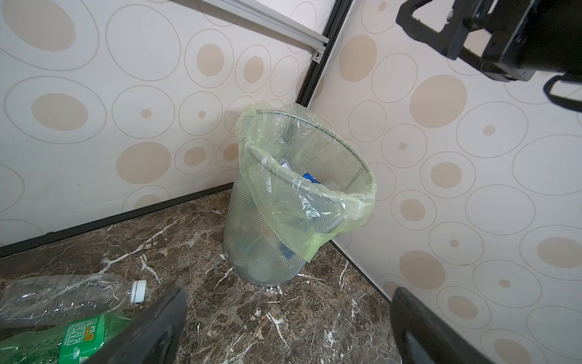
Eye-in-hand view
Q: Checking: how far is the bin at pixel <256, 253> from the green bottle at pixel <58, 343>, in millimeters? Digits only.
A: 272
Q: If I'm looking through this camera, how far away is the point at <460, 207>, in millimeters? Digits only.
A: 484
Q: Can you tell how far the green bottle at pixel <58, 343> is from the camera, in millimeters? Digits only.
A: 244
